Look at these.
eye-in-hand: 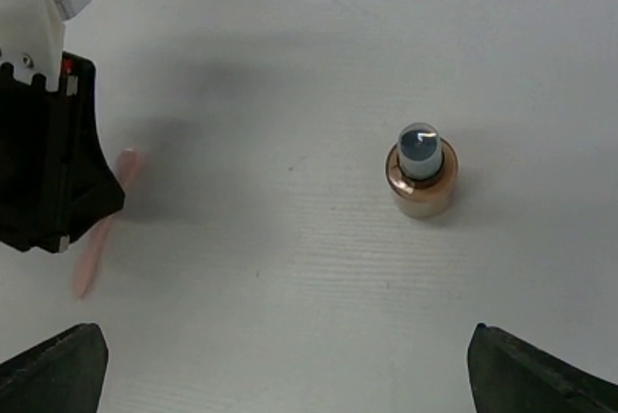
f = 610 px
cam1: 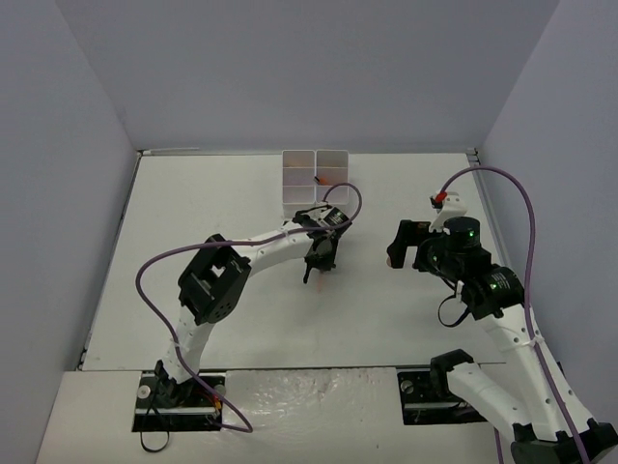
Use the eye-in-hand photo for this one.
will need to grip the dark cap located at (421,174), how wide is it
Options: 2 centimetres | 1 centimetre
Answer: 2 centimetres
